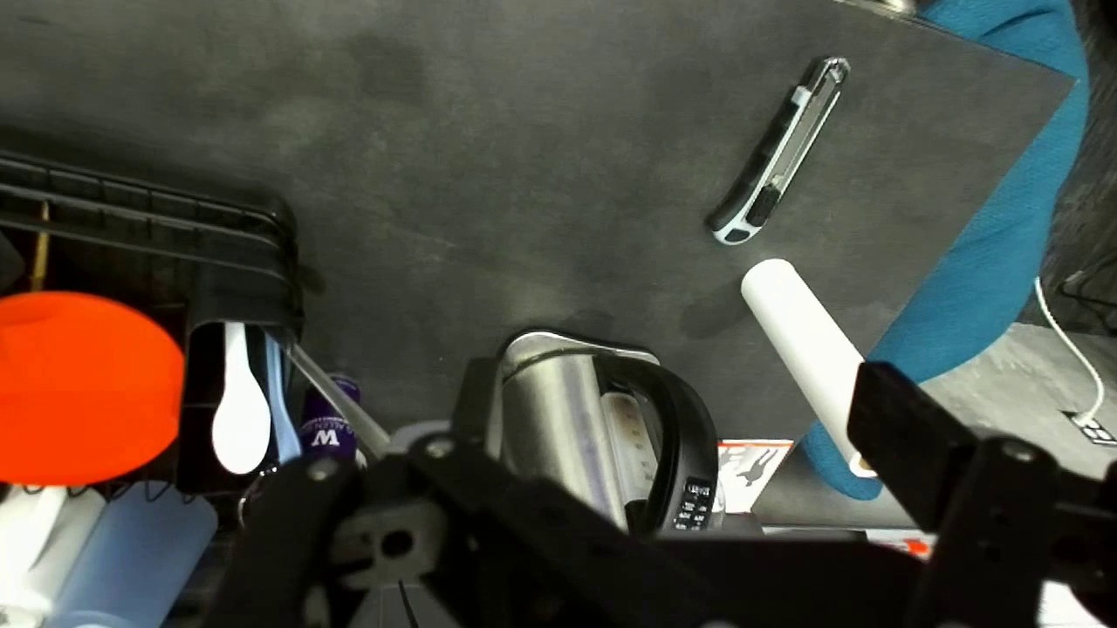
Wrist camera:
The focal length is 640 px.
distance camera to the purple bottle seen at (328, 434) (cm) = 54.9
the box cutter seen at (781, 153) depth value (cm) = 50.4
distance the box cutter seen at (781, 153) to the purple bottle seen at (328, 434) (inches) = 17.3
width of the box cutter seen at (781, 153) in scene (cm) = 3.8
